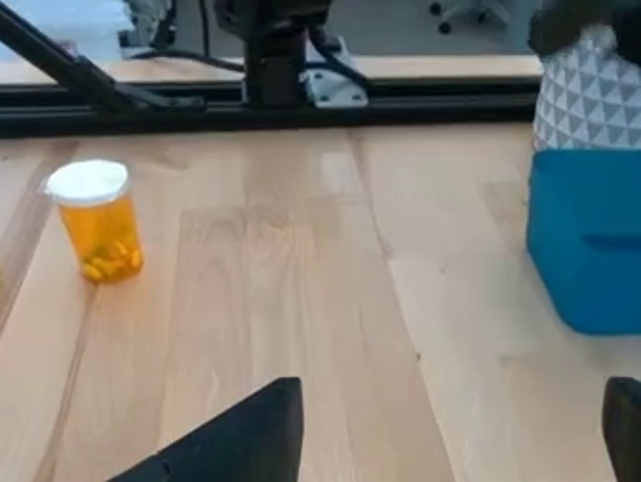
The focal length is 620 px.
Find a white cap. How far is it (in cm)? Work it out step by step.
Position in the image: (88, 183)
Endpoints: (46, 183), (126, 183)
Apparent size = 126 - 46 = 80 px
Actual size ≈ 4.6 cm
Depth = focal length * actual size / apparent size = 620 * 4.6 / 80 = 35.6 cm
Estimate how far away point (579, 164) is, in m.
0.430
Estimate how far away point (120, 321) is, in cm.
36.7
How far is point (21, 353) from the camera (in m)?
0.342
